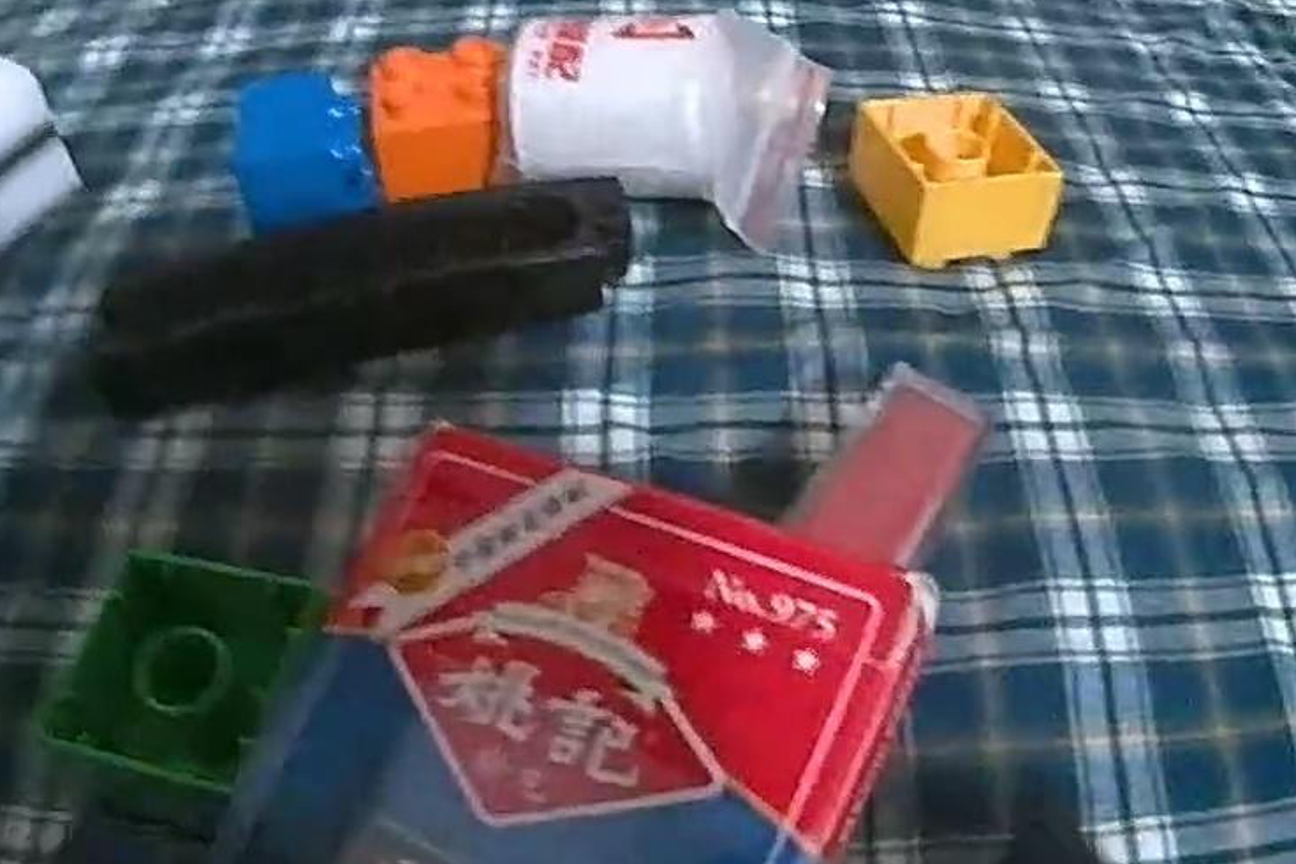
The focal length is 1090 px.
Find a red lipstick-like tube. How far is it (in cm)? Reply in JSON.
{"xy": [904, 465], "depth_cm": 14.8}
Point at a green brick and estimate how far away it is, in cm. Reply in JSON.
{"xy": [173, 685], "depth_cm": 13.4}
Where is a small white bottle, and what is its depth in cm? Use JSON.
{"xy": [666, 113], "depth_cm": 18.7}
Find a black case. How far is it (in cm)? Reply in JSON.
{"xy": [367, 298], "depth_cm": 18.3}
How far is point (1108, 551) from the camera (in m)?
0.157
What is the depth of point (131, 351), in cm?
17.8
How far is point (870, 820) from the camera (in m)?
0.135
